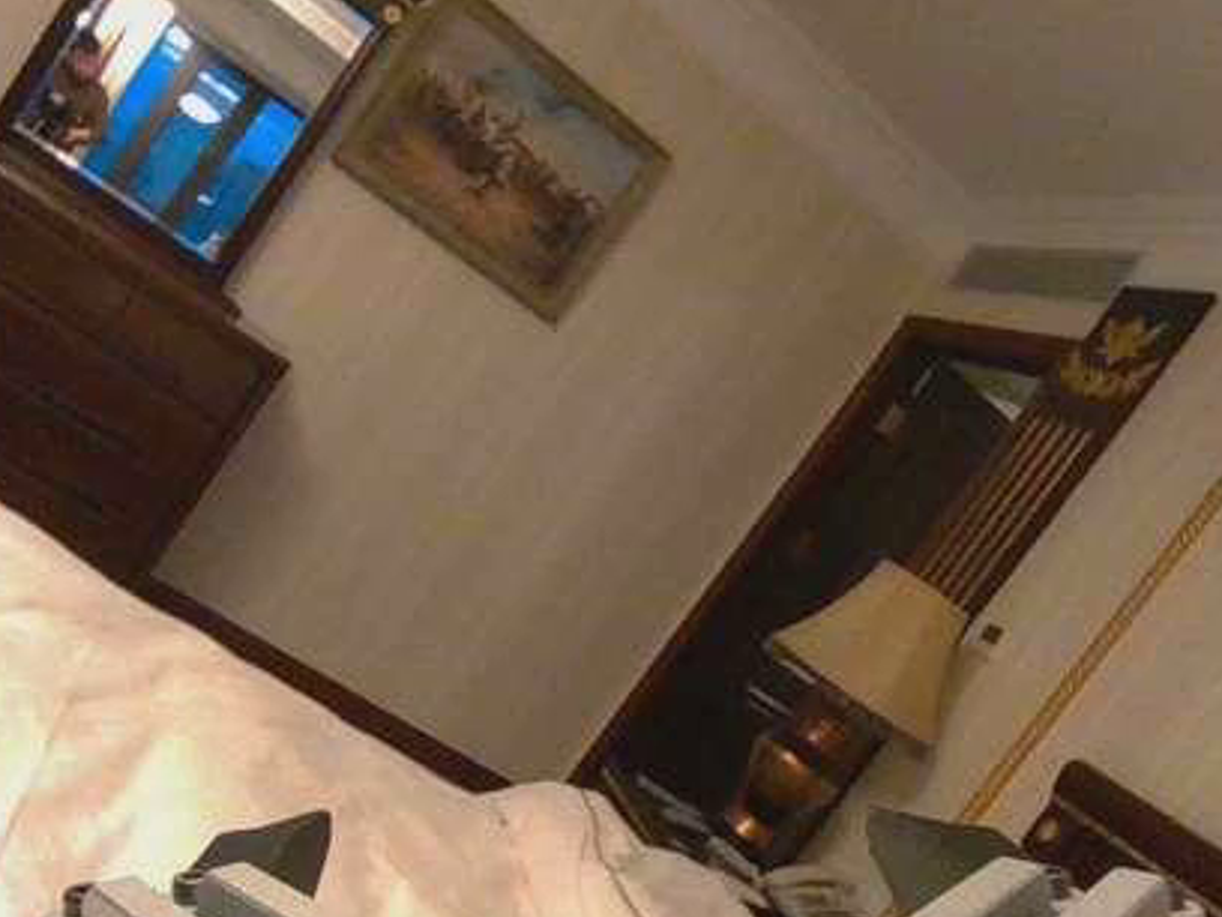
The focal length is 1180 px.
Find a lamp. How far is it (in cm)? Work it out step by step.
Position in the image: (870, 654)
Edges: (746, 772), (954, 606)
Apparent size = sqrt((954 - 746)**2 + (772 - 606)**2) = 266 px
Actual size ~ 57.2 cm
Distance from the camera = focal length * actual size / apparent size = 1180 * 57.2 / 266 = 253.7 cm
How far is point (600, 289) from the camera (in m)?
3.44
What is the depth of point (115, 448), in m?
2.80
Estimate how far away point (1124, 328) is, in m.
2.79
